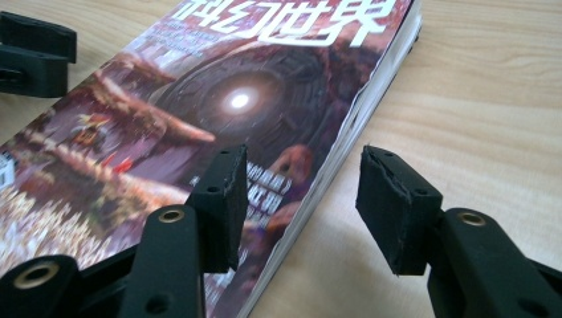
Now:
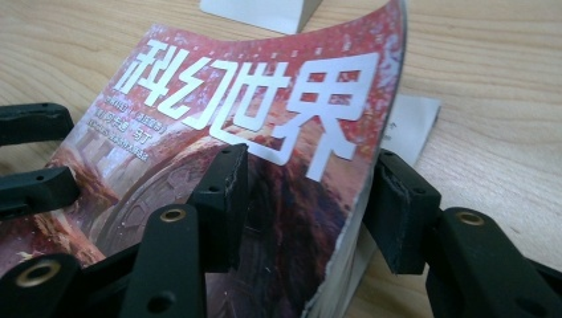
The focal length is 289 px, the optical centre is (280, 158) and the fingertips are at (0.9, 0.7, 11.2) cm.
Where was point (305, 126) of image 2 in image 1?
[346, 25]
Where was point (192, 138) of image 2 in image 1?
[242, 43]
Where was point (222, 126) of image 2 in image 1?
[269, 35]
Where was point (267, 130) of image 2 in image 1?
[313, 32]
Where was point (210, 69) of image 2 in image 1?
[255, 7]
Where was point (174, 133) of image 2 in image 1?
[225, 40]
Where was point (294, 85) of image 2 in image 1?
[336, 10]
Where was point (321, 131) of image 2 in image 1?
[360, 25]
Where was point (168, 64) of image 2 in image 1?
[219, 4]
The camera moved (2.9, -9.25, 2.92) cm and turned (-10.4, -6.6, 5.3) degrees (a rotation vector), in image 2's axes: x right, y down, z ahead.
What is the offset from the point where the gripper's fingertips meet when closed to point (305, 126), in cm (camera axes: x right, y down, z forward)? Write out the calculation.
Same point in image 1: (346, 25)
Lens distortion: small
With the camera's turn undone = (346, 25) rotated by (10.4, 6.6, -5.3) degrees = (375, -60)
Shift in y = -60 - 126 = -186 px
Pixels from centre = -60 - 158 = -218 px
Depth = (focal length * move down - pixels from centre * move ahead) / shift = (289 * (-9.25) - (-218) * 2.92) / (-186) = (-2673.25 - (-636.56)) / (-186) = -2036.69 / (-186) = 10.9 cm
Right of the camera = (x - centre x) * depth / focal length = (305 - 280) * 10.9 / 289 = 0.9 cm
Down from the camera = (y - centre y) * depth / focal length = (126 - 158) * 10.9 / 289 = -1.2 cm
From the fingertips = (right, down, depth) - fingertips = (0.9, -1.2, 10.9) - (0.9, 0.7, 11.2) = (0.0, -1.9, -0.3) cm
Between the fingers? no
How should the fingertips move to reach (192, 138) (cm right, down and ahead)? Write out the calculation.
Same point in image 1: (242, 43)
Lens distortion: small
With the camera's turn undone = (242, 43) rotated by (10.4, 6.6, -5.3) degrees = (260, -19)
Shift in y = -19 - 138 = -157 px
Pixels from centre = -19 - 158 = -177 px
Depth = (focal length * move down - pixels from centre * move ahead) / shift = (289 * (-9.25) - (-177) * 2.92) / (-157) = (-2673.25 - (-516.84)) / (-157) = -2156.41 / (-157) = 13.7 cm
Right of the camera = (x - centre x) * depth / focal length = (192 - 280) * 13.7 / 289 = -4.2 cm
Down from the camera = (y - centre y) * depth / focal length = (138 - 158) * 13.7 / 289 = -0.9 cm
From the fingertips = (right, down, depth) - fingertips = (-4.2, -0.9, 13.7) - (0.9, 0.7, 11.2) = (-5.1, -1.6, 2.5) cm
Between the fingers? no
